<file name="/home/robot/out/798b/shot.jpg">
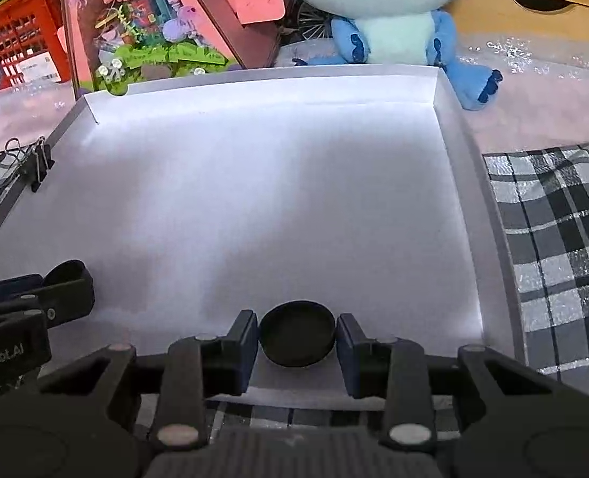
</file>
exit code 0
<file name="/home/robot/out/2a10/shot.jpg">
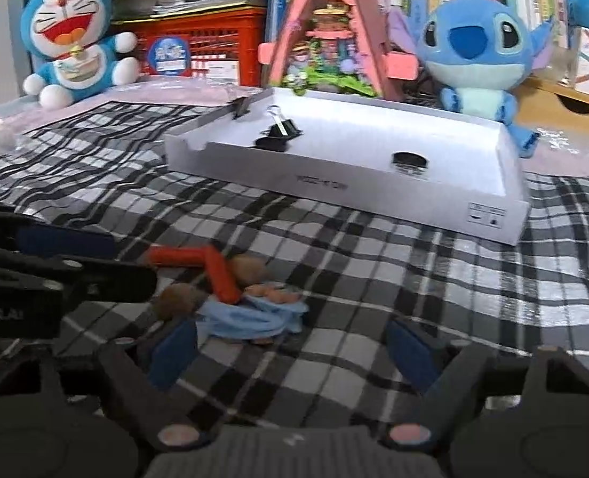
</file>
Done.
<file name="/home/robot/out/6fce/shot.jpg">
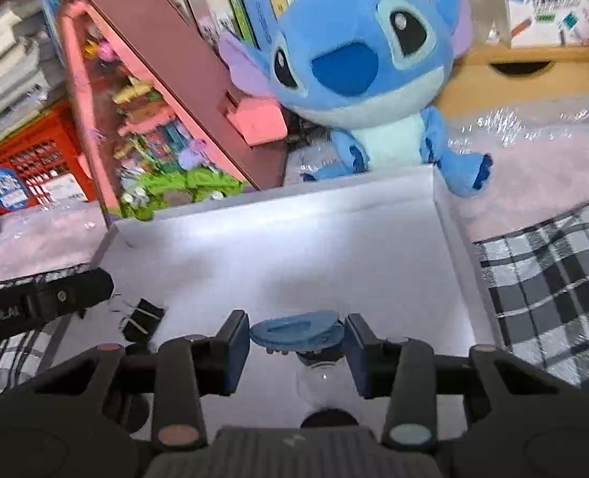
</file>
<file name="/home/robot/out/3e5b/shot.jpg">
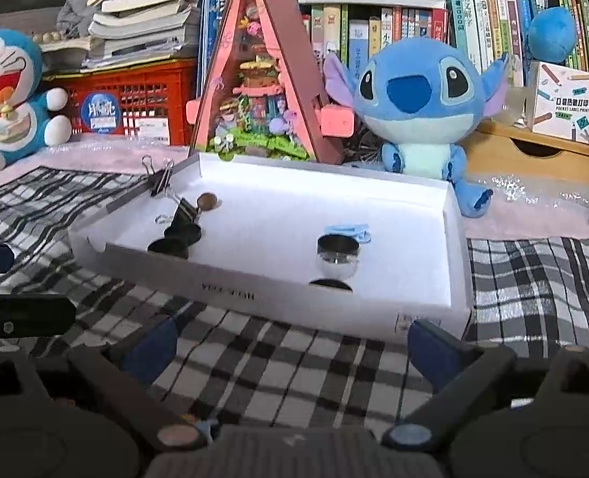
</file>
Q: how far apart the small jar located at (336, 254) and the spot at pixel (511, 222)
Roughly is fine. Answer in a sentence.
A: The distance of the small jar located at (336, 254) from the spot at pixel (511, 222) is about 21 cm.
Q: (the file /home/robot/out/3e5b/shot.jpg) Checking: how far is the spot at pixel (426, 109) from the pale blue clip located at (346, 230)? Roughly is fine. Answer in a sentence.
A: Going straight from the spot at pixel (426, 109) to the pale blue clip located at (346, 230) covers 15 cm.
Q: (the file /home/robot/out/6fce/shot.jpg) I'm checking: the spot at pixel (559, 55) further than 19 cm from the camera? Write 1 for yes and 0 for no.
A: 1
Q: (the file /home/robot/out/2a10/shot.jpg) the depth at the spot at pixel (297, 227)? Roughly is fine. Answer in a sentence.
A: The spot at pixel (297, 227) has a depth from the camera of 26 cm.
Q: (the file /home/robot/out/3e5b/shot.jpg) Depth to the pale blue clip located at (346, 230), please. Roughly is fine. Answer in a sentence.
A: From where the picture was taken, the pale blue clip located at (346, 230) is about 34 cm away.
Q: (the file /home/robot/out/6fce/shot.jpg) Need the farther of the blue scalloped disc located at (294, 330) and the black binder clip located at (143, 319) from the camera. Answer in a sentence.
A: Comparing how far the blue scalloped disc located at (294, 330) and the black binder clip located at (143, 319) are from the camera, the farther is the black binder clip.
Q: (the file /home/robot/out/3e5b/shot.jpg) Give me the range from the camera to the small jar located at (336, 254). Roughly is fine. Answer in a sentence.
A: The small jar located at (336, 254) is at a depth of 31 cm.
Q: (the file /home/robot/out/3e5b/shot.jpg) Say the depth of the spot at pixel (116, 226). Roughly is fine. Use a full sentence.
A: The distance between the camera and the spot at pixel (116, 226) comes out to 34 cm.
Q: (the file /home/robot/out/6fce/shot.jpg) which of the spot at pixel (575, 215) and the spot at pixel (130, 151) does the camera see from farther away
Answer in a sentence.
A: Of the spot at pixel (575, 215) and the spot at pixel (130, 151), the one with the larger depth is the spot at pixel (130, 151).
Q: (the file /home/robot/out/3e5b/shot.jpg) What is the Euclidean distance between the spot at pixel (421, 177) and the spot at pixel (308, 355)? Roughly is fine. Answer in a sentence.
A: The distance separating the spot at pixel (421, 177) and the spot at pixel (308, 355) is roughly 26 cm.
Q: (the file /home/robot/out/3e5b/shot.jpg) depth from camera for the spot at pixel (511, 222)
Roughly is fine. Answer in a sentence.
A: The spot at pixel (511, 222) is at a depth of 38 cm.
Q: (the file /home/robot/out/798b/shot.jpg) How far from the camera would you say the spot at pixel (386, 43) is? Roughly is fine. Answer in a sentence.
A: The spot at pixel (386, 43) lies at roughly 26 cm from the camera.
